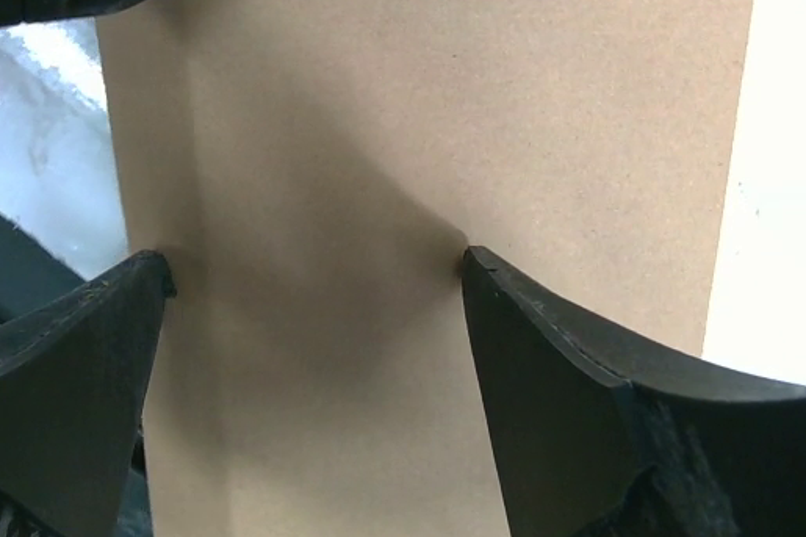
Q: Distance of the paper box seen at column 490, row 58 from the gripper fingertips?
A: 6.4 centimeters.
